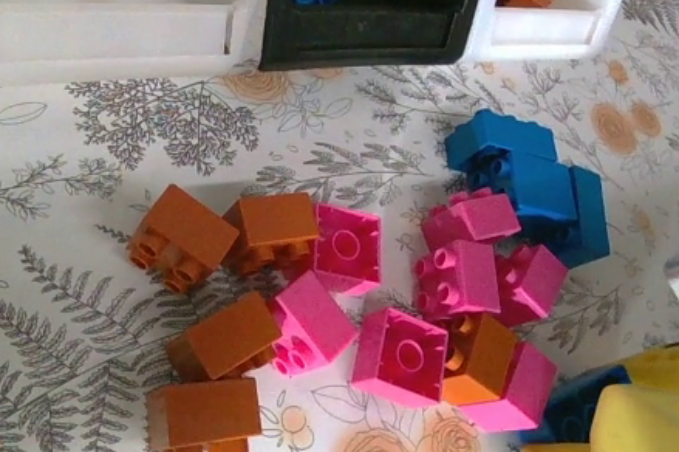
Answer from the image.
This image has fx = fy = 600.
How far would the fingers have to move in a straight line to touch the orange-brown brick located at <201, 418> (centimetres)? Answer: 11.0
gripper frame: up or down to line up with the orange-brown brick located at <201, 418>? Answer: down
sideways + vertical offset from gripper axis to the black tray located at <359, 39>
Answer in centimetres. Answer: right by 3.4; up by 1.7
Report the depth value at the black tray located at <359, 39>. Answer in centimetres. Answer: 28.2
